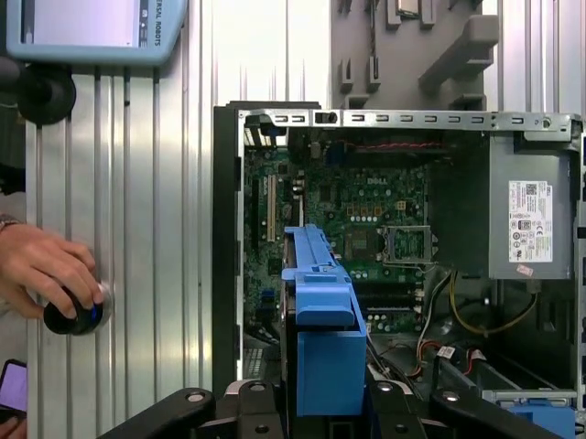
- How far is pixel 527,401 from me, looking through this camera? Report lengths in mm. Just the number.
= 340
- If you measured from the camera, how much farther would pixel 59,406 be than pixel 479,232? Report lengths in mm. Just the number.
= 132
- Verify: pixel 401,370 has smaller depth from the camera than pixel 423,40.
= Yes
